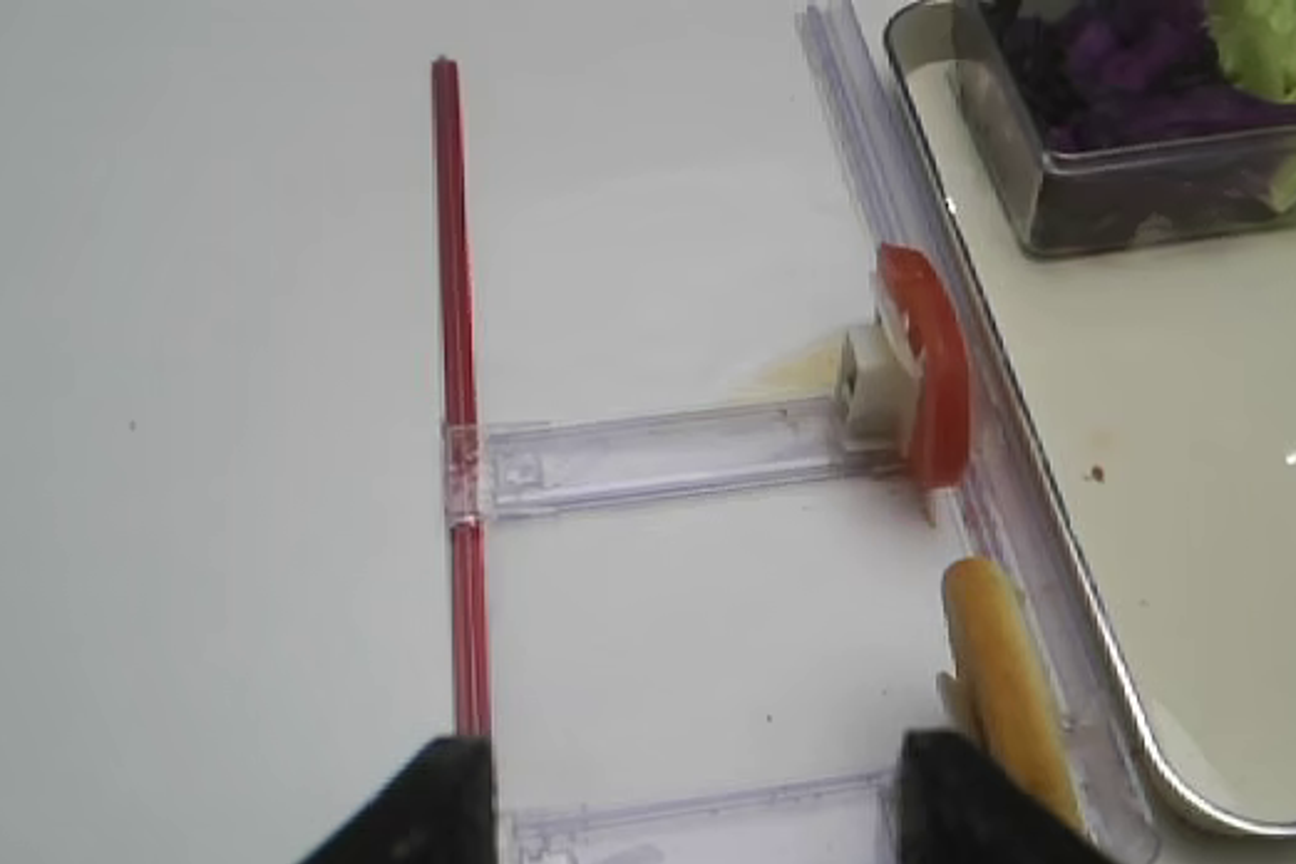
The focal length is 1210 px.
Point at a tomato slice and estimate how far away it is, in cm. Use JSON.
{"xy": [939, 445], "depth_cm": 36.7}
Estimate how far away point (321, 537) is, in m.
0.399
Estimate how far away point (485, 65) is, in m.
0.531
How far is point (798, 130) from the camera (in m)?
0.505
